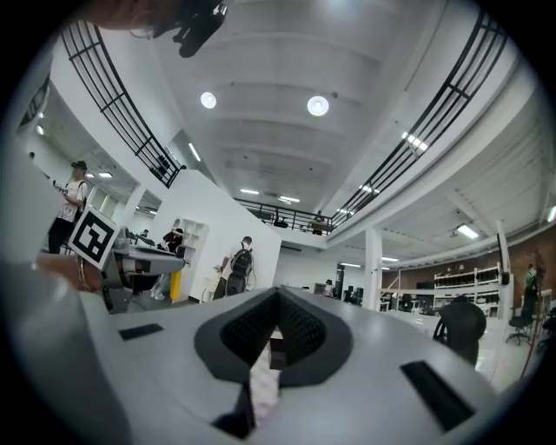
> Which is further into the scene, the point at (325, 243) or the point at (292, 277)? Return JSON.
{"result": "point at (292, 277)"}
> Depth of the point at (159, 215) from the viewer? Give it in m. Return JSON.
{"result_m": 3.17}
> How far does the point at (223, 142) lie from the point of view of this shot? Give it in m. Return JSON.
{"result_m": 4.98}
